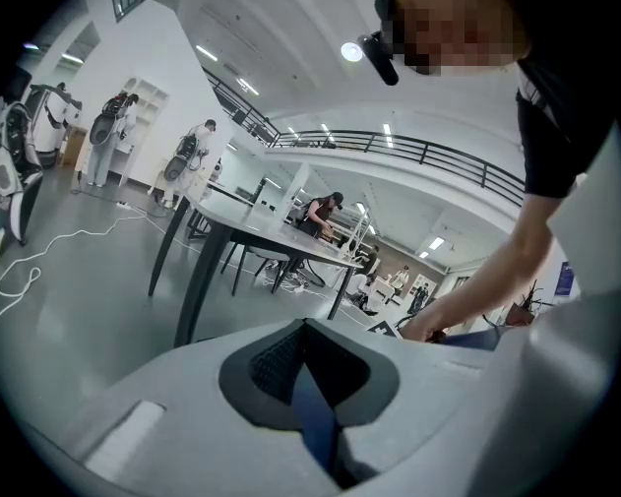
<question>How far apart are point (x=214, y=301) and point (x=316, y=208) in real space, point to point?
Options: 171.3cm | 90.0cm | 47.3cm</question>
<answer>171.3cm</answer>
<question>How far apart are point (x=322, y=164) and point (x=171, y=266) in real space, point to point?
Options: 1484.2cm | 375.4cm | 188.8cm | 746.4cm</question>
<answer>375.4cm</answer>
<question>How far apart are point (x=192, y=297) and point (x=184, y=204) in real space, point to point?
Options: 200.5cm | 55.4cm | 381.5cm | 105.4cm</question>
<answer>55.4cm</answer>
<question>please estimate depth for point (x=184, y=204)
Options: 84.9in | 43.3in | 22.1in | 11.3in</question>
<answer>22.1in</answer>
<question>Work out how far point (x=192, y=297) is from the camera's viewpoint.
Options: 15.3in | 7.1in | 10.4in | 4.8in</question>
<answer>10.4in</answer>
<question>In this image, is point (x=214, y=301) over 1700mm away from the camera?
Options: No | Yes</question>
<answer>No</answer>
